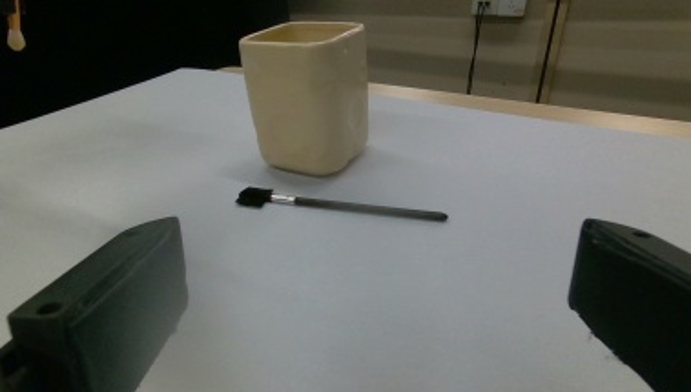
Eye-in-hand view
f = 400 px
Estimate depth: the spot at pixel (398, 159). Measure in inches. 14.1
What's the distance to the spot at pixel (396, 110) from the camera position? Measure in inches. 18.0
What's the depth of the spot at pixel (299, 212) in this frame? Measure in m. 0.299
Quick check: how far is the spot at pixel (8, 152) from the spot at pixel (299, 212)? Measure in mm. 365
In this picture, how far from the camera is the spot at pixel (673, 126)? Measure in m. 0.428
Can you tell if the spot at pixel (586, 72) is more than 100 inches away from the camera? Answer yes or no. No.
